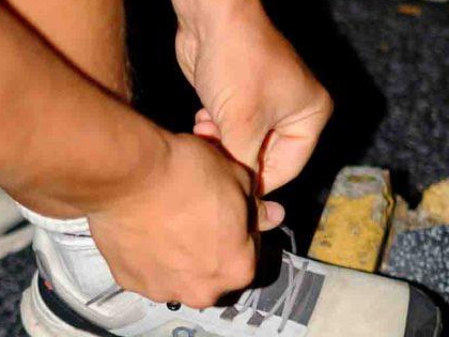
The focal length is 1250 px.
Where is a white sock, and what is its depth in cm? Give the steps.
Pixel: (75, 253)
Opposite edges: (24, 204), (105, 291)
Span in the image = sqrt((105 - 24)^2 + (291 - 204)^2) = 119 px
True span: about 7.6 cm
Distance from the camera = focal length * true span / span in the image = 1250 * 7.6 / 119 = 79.8 cm
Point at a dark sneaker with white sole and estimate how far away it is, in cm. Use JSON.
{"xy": [245, 333], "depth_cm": 84.0}
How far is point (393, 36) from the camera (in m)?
1.179
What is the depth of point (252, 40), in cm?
75.5
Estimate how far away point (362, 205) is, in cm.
94.9
